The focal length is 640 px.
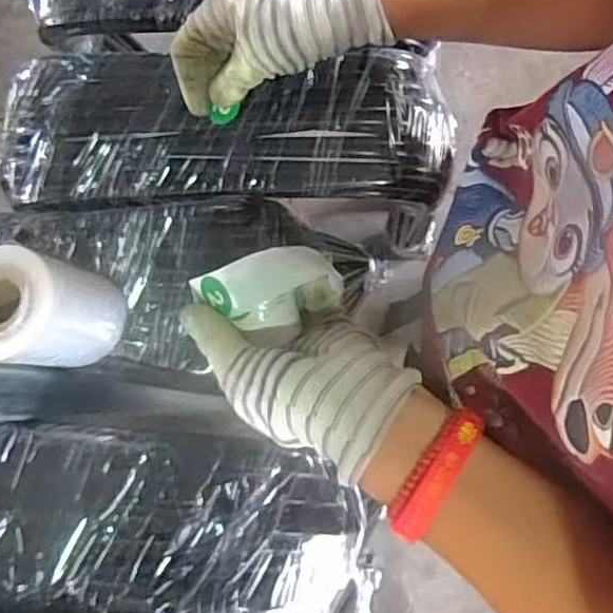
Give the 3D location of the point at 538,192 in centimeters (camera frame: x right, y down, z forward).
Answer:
(11.7, -5.8, 30.8)

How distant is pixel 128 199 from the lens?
478mm

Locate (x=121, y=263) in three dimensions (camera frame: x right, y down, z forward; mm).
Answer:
(-125, -36, 471)

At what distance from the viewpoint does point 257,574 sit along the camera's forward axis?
420mm

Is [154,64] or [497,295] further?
[154,64]

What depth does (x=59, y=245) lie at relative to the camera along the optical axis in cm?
46.9

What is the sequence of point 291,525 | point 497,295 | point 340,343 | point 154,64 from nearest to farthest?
1. point 497,295
2. point 340,343
3. point 291,525
4. point 154,64

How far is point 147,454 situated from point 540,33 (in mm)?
357

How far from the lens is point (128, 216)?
0.47 meters

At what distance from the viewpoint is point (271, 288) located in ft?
1.16

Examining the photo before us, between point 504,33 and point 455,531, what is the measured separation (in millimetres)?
278

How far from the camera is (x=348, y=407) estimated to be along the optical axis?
1.025ft

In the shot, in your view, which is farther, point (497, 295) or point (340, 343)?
point (340, 343)

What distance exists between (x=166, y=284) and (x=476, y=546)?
0.27m

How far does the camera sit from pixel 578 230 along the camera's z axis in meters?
0.27

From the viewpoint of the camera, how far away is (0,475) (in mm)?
452

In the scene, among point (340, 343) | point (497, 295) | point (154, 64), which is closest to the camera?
point (497, 295)

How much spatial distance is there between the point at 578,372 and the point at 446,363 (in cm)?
12.0

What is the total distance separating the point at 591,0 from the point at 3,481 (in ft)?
1.51

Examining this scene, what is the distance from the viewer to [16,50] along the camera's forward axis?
1.58 m

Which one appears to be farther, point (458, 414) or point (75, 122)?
point (75, 122)

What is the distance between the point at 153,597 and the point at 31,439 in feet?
0.40

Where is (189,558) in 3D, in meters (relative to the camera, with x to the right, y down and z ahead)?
(-0.063, 0.136, 0.425)
